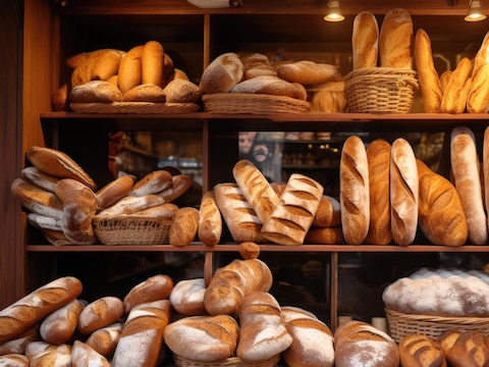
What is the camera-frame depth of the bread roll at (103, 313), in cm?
213.5
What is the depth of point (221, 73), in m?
2.355
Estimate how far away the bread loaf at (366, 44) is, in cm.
241.8
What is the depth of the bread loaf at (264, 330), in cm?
195.1
